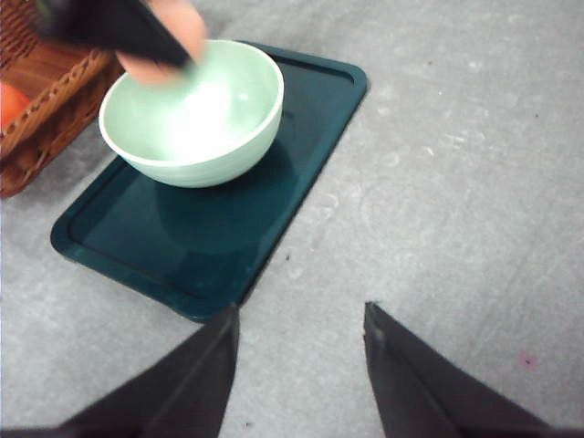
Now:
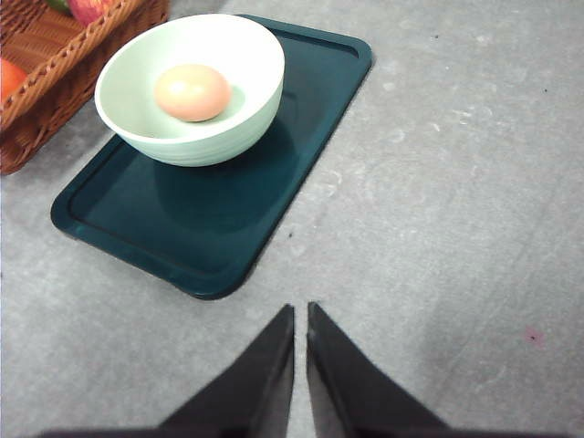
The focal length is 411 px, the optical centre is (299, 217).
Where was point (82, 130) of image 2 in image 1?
[83, 154]
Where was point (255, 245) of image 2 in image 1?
[253, 269]
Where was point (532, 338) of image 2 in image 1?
[527, 362]
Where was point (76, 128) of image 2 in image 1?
[77, 151]
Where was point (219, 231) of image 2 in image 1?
[217, 254]
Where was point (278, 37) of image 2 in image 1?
[278, 63]
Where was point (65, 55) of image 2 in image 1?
[67, 81]
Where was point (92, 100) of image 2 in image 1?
[95, 123]
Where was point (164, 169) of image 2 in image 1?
[165, 190]
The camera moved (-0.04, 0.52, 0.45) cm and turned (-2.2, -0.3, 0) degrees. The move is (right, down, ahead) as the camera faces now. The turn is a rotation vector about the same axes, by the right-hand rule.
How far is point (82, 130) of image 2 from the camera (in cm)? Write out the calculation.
In image 1: (83, 154)
Lens distortion: small
Without the rotation = (83, 154) rotated by (2.2, 0.3, 0) degrees = (84, 138)
Disparity in y = 138 - 130 = 8 px, too small to triangulate
Estimated depth ~ 35.9 cm
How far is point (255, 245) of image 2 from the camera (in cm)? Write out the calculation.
In image 1: (253, 269)
Lens distortion: small
Without the rotation = (253, 269) rotated by (2.2, 0.3, 0) degrees = (255, 253)
Disparity in y = 253 - 245 = 8 px, too small to triangulate
Estimated depth ~ 27.5 cm
